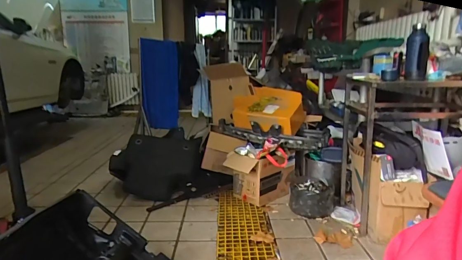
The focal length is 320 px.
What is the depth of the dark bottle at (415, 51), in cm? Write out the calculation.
Opposite edges: (419, 22), (415, 80)
Actual span ~ 28.4 cm
Span in pixels = sqrt((419 - 415)**2 + (80 - 22)**2) = 58 px
Distance from the camera = focal length * actual span / span in pixels = 320 * 28.4 / 58 = 156.7 cm
